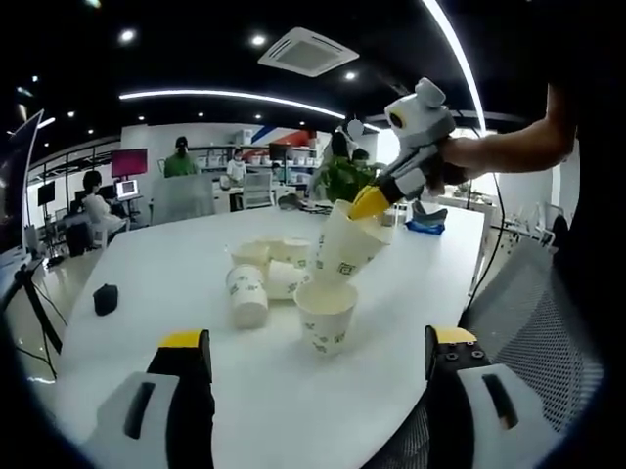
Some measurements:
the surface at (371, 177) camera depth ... 84.0cm
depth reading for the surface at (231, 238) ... 67.8cm
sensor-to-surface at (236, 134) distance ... 495.4cm
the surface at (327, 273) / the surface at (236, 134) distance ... 593.7cm
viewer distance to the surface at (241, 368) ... 20.0cm
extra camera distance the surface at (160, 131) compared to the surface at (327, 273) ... 324.6cm
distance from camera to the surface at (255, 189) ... 295.9cm
